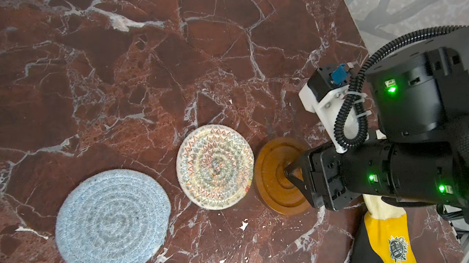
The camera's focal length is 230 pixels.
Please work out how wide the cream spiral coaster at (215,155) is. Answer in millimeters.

101

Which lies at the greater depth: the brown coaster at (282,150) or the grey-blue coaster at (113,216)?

brown coaster

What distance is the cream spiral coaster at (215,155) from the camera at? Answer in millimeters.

310

